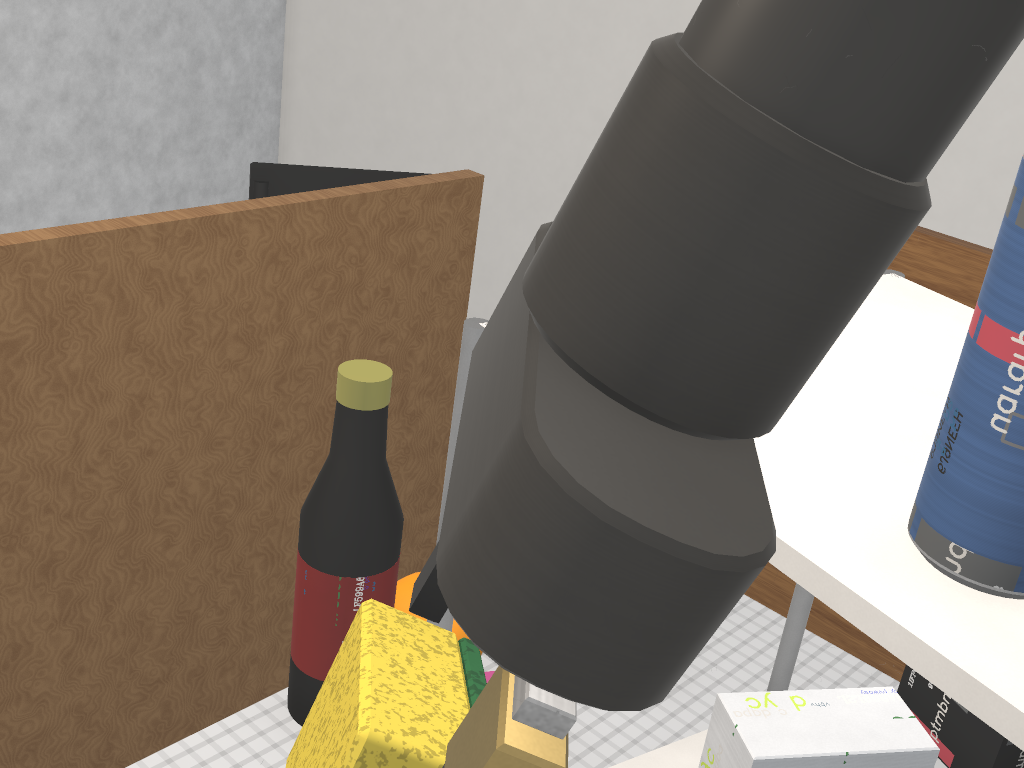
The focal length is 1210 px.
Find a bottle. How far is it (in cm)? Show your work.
Position in the image: (345, 532)
Opposite edges: (298, 540), (400, 547)
Size in the image = √((400 − 298)² + (547 − 540)²) = 102 px
Actual size ≈ 5.8 cm
Depth = focal length × actual size ÷ size in the image = 1210 × 5.8 ÷ 102 = 68.8 cm
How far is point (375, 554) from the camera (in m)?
0.684
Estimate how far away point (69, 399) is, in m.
0.816
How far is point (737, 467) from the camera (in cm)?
22.3
